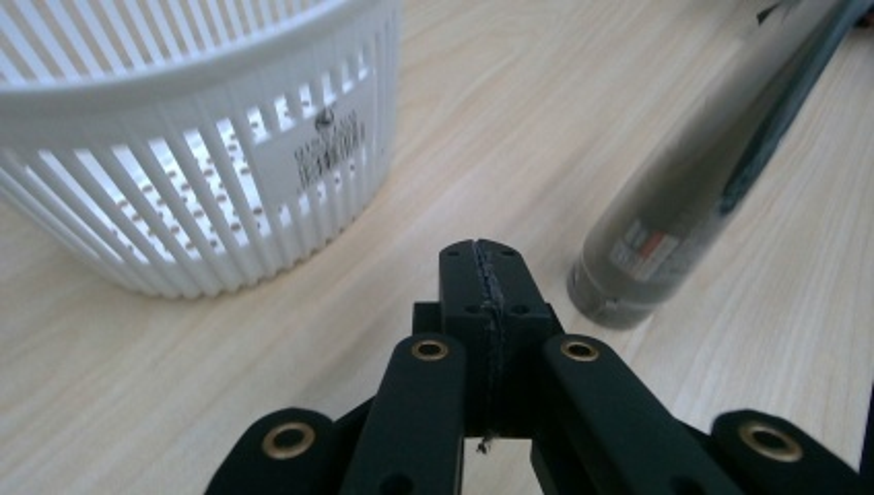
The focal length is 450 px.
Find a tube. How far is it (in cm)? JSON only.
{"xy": [670, 207], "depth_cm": 12.6}
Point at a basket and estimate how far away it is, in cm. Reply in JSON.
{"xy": [196, 133], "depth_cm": 11.4}
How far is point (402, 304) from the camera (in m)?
0.182
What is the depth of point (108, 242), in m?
0.139
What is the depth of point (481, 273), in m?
0.097
